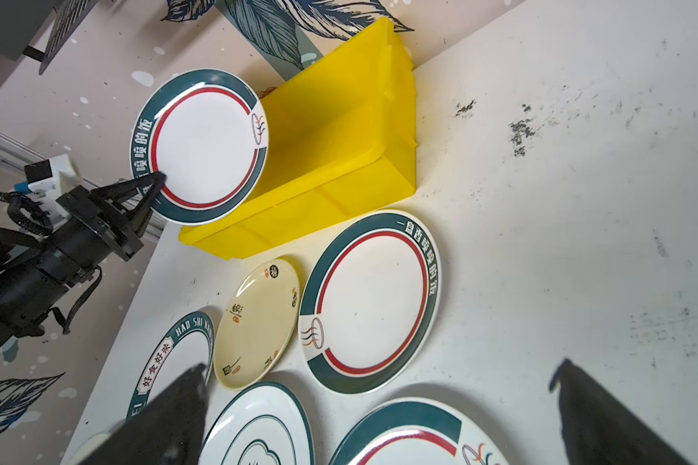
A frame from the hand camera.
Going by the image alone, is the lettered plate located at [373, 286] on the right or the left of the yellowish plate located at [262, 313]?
Right
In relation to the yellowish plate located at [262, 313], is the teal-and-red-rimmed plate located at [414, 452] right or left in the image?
Right
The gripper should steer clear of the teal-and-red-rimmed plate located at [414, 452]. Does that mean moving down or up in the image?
Up
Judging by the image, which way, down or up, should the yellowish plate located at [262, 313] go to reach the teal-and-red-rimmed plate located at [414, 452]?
Down
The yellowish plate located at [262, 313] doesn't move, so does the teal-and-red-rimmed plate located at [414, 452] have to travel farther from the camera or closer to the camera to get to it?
Farther
